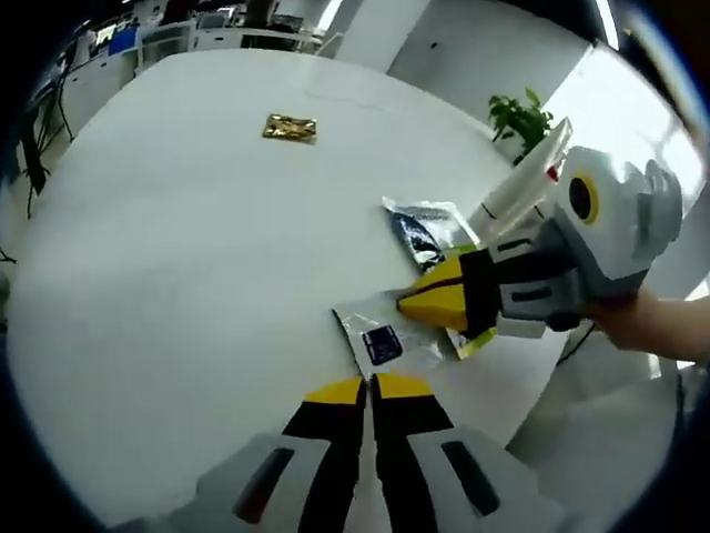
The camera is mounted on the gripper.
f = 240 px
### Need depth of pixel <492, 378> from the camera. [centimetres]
16 centimetres

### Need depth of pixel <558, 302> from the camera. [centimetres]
10 centimetres

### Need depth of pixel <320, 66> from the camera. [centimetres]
54 centimetres

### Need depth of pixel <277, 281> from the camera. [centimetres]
14 centimetres

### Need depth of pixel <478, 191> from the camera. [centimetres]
36 centimetres

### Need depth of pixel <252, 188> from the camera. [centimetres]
17 centimetres

